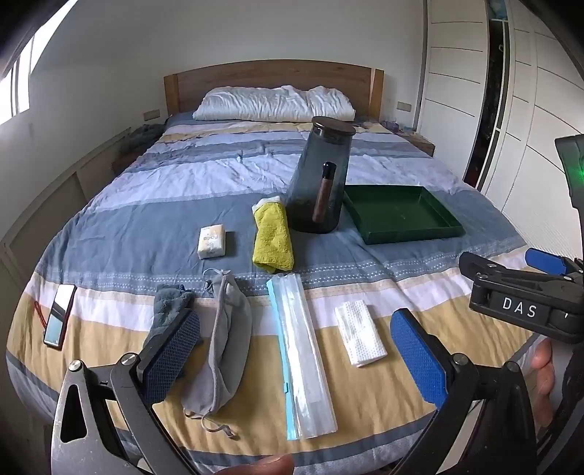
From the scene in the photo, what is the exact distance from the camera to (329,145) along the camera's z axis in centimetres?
36.7

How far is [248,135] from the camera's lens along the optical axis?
42.59 inches

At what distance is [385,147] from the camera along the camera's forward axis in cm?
100.9

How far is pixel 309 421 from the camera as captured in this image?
20.2 cm

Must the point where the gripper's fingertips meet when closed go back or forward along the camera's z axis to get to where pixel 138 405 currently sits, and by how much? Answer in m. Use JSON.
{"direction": "back", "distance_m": 0.087}

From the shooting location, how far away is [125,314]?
0.984ft

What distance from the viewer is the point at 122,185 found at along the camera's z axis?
668 millimetres

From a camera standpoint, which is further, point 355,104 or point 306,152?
point 355,104

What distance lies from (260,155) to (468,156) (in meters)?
1.675

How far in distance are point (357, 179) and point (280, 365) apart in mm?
593

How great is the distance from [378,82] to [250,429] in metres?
2.225

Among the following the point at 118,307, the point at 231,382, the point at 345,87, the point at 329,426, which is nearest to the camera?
the point at 329,426

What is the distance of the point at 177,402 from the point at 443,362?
0.992ft

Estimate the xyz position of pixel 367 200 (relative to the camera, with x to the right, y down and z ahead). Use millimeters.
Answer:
(198, -130, 579)

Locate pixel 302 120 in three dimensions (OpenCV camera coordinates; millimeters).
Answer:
(51, -809, 1259)

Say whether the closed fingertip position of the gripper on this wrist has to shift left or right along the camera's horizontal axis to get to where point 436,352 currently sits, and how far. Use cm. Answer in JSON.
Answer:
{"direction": "right", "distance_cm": 5.8}

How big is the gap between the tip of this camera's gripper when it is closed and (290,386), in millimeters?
171

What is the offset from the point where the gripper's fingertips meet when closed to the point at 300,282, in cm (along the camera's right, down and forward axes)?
(1.0, 2.0, 23.9)

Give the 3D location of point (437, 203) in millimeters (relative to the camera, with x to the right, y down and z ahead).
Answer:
(419, -134, 558)

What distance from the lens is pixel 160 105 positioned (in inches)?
53.64

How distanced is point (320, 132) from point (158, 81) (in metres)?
1.860

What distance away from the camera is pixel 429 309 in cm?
33.6

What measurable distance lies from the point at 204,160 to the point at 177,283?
0.616 meters

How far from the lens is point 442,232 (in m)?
0.458

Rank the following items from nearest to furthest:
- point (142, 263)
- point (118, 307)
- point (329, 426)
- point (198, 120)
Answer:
point (329, 426), point (118, 307), point (142, 263), point (198, 120)

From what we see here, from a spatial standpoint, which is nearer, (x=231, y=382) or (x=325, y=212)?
(x=231, y=382)

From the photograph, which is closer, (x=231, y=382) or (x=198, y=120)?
(x=231, y=382)
